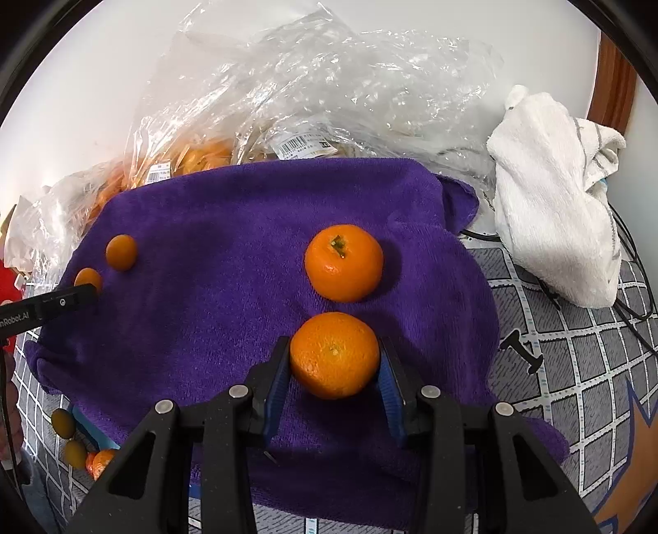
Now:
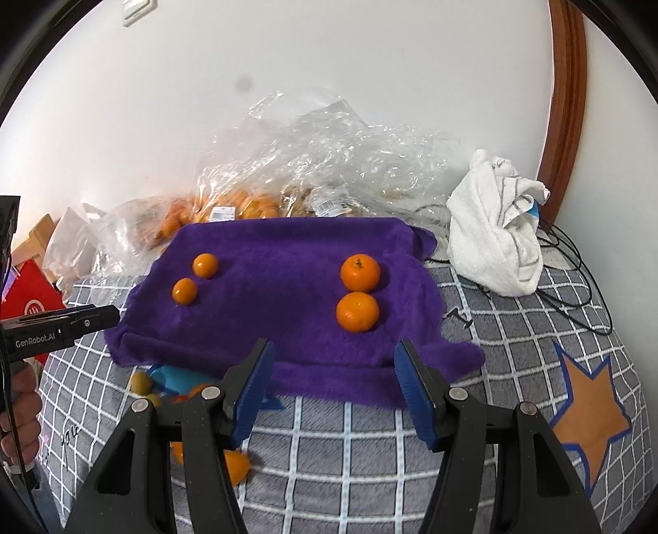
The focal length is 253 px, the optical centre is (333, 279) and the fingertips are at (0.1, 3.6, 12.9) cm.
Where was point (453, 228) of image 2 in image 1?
[505, 184]
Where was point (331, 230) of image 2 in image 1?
[300, 181]
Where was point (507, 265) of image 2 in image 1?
[601, 261]
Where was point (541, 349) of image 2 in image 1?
[615, 394]
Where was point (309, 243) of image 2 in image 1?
[265, 205]
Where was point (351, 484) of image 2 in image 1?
out of view
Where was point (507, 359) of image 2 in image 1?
[578, 419]
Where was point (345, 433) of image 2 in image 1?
out of view
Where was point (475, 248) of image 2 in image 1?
[551, 222]
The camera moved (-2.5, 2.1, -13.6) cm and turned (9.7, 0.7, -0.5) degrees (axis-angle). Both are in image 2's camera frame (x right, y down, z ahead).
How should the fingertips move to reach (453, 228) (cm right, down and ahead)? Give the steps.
Same point in image 1: (505, 184)
Lens distortion: too large to triangulate
Depth by eye ≈ 30.0 cm
Right of the camera ≈ 15.7 cm
Down from the camera ≈ -6.7 cm
Offset = (right, down, depth) - fingertips = (15.7, -6.7, 30.0) - (0.1, 3.6, 12.9) = (15.6, -10.3, 17.1) cm
Between the fingers? no
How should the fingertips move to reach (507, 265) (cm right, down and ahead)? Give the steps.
Same point in image 1: (601, 261)
Lens distortion: too large to triangulate
Depth by eye ≈ 22.3 cm
Right of the camera ≈ 18.4 cm
Down from the camera ≈ -1.6 cm
Offset = (right, down, depth) - fingertips = (18.4, -1.6, 22.3) - (0.1, 3.6, 12.9) = (18.3, -5.2, 9.4) cm
Between the fingers? no
